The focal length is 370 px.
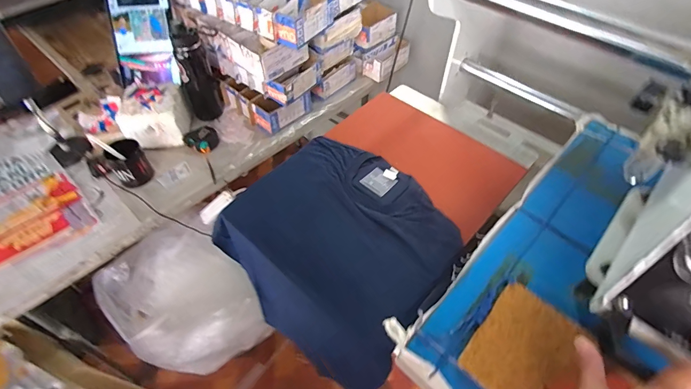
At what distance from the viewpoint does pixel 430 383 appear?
1.435ft

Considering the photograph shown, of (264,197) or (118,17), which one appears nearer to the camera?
(264,197)

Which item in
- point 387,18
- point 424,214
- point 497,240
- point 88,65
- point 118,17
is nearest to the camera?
point 497,240

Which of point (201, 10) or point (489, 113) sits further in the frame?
point (489, 113)

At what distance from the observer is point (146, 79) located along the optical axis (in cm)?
105.6

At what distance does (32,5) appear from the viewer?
1.480 m

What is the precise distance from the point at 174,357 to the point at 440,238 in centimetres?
84.7

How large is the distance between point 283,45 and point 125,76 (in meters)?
0.485

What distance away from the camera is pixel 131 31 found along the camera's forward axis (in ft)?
3.421

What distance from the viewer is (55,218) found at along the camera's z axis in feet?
2.967

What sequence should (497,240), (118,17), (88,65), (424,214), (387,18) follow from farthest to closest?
1. (88,65)
2. (387,18)
3. (118,17)
4. (424,214)
5. (497,240)

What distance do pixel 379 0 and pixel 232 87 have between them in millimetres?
575

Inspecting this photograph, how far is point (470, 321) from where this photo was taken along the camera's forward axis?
475mm

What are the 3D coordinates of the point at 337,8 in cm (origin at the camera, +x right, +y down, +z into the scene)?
(-2.3, -51.3, 102.4)

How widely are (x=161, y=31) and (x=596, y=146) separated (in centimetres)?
111.8

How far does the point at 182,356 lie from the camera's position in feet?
3.475

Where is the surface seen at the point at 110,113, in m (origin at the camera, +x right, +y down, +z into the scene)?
(-0.679, -0.235, 1.068)

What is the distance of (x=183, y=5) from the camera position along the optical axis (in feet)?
3.450

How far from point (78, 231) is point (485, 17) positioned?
1204 millimetres

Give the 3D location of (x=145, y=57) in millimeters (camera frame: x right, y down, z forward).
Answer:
(-573, -391, 1062)

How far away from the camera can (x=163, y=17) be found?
104.1cm

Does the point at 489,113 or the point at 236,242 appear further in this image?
the point at 489,113

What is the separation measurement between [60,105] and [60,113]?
2.9 centimetres
